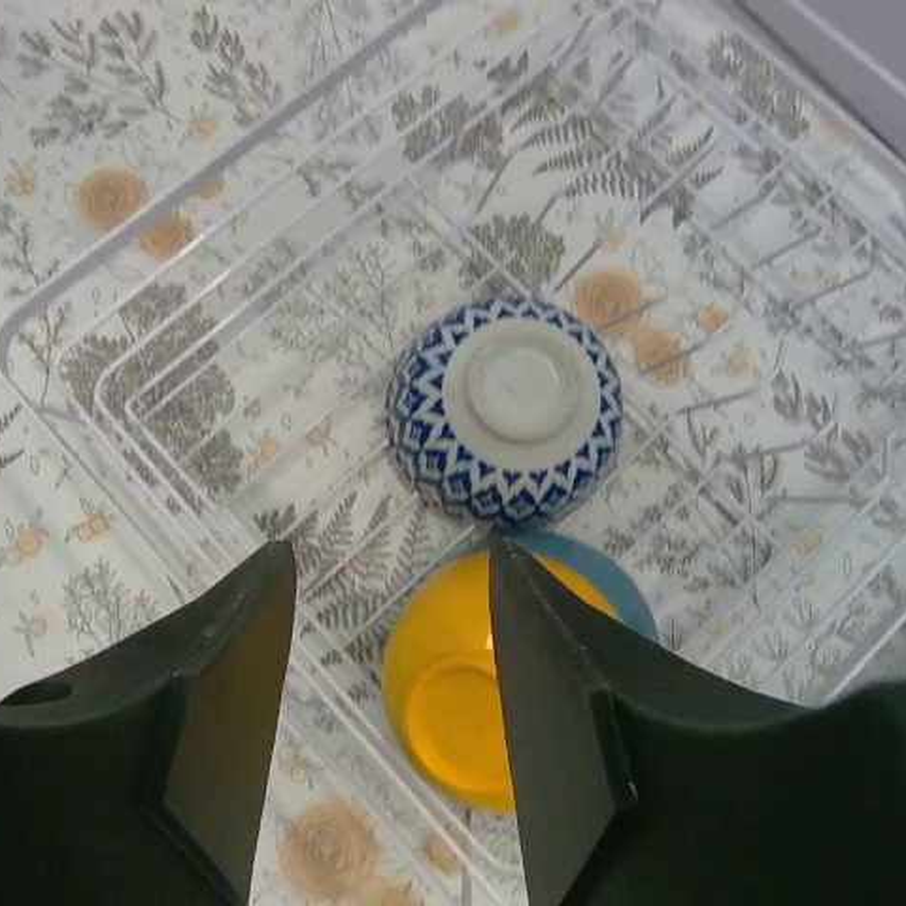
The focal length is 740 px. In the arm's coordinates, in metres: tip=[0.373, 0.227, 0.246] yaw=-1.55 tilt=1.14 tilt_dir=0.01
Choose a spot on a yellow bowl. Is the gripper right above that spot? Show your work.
Yellow bowl: at (440, 669)
Where the gripper would land: (392, 614)
Gap right in the image ≈ 0.018 m
Gap up in the image ≈ -0.022 m
Image right, in the arm's axes = (cos(yaw), sin(yaw)) = (cos(-1.55), sin(-1.55)) = (0.021, -1.000)
Image up, in the arm's axes = (-sin(yaw), cos(yaw)) = (1.000, 0.021)
Move = gap right * image right + gap up * image up = 0.018 * (0.021, -1.000) + (-0.022) * (1.000, 0.021) = (-0.022, -0.018) m
Goal = tip + move = (0.373, 0.227) + (-0.022, -0.018) = (0.351, 0.209) m
Length of the move = sqrt((-0.022)^2 + (-0.018)^2) = 0.028 m
Lined up (within 0.02 m)? 0.028 >= 0.02, so no
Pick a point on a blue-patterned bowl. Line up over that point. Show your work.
Blue-patterned bowl: at (503, 401)
Where the gripper would land: (392, 614)
Gap right in the image ≈ 0.046 m
Gap up in the image ≈ 0.086 m
Image right, in the arm's axes = (cos(yaw), sin(yaw)) = (cos(-1.55), sin(-1.55)) = (0.021, -1.000)
Image up, in the arm's axes = (-sin(yaw), cos(yaw)) = (1.000, 0.021)
Move = gap right * image right + gap up * image up = 0.046 * (0.021, -1.000) + 0.086 * (1.000, 0.021) = (0.087, -0.044) m
Goal = tip + move = (0.373, 0.227) + (0.087, -0.044) = (0.460, 0.183) m
Length of the move = sqrt(0.087^2 + (-0.044)^2) = 0.097 m
Lined up already (within 0.02 m)? 0.097 >= 0.02, so no
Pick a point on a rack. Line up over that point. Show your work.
Rack: at (595, 161)
Where the gripper would land: (392, 614)
Gap right in the image ≈ 0.116 m
Gap up in the image ≈ 0.260 m
Image right, in the arm's axes = (cos(yaw), sin(yaw)) = (cos(-1.55), sin(-1.55)) = (0.021, -1.000)
Image up, in the arm's axes = (-sin(yaw), cos(yaw)) = (1.000, 0.021)
Move = gap right * image right + gap up * image up = 0.116 * (0.021, -1.000) + 0.260 * (1.000, 0.021) = (0.262, -0.111) m
Goal = tip + move = (0.373, 0.227) + (0.262, -0.111) = (0.635, 0.116) m
Length of the move = sqrt(0.262^2 + (-0.111)^2) = 0.285 m
Lined up already (within 0.02 m)? 0.285 >= 0.02, so no
